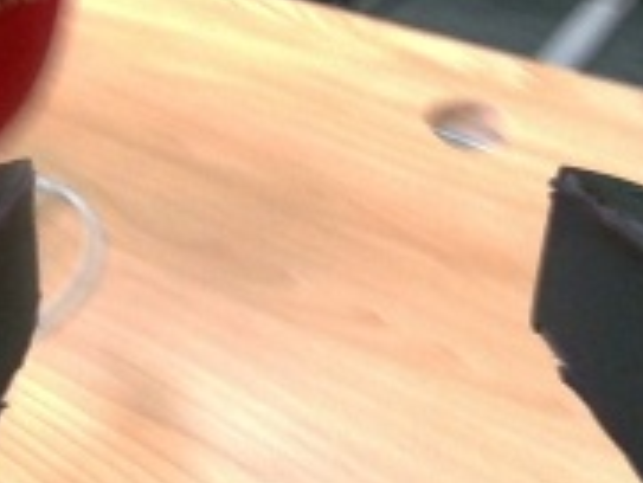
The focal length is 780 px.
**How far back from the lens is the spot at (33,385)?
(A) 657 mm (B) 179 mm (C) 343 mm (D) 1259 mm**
(C) 343 mm

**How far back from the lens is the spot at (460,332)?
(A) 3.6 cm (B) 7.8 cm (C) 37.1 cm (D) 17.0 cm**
(C) 37.1 cm

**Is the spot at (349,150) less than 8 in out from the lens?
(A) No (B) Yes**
(A) No

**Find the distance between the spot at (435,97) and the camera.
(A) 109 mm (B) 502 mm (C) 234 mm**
(B) 502 mm

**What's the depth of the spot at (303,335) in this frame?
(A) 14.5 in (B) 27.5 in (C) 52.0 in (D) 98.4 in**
(A) 14.5 in

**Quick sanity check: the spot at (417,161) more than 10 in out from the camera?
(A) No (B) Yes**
(B) Yes

